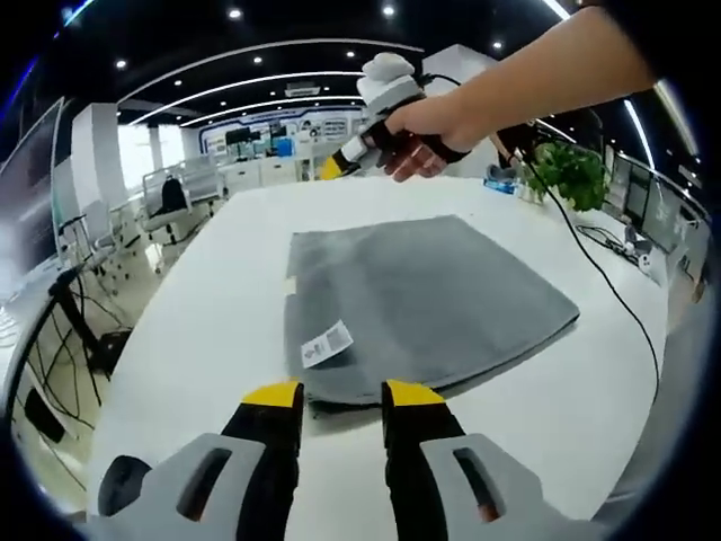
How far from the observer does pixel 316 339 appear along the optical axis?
0.225 m

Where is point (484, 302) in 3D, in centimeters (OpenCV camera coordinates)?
(16.3, 3.4, 26.2)

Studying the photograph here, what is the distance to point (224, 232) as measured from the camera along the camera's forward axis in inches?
19.32

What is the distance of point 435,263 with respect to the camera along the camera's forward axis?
34.5 centimetres

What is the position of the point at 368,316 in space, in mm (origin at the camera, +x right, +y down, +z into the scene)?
(18, 44, 253)

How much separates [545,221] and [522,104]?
2.096ft

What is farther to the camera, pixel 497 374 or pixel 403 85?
pixel 403 85

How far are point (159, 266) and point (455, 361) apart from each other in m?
2.713

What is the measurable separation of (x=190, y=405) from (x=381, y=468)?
16.5 centimetres

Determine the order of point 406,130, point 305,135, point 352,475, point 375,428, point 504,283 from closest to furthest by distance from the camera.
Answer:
point 352,475 → point 375,428 → point 406,130 → point 504,283 → point 305,135

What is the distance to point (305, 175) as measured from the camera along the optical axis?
2.540m

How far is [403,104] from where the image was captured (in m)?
0.218

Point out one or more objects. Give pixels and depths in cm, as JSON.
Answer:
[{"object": "towel", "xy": [434, 304], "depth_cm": 26.4}, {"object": "small white label", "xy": [326, 345], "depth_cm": 21.7}, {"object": "table", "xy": [225, 282], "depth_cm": 31.6}]

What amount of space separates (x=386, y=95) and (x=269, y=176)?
8.082ft

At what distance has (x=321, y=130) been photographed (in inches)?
213.09

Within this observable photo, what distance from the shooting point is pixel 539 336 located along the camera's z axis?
0.203m

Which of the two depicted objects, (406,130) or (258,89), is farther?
(258,89)

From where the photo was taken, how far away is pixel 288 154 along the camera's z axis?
294.9 centimetres
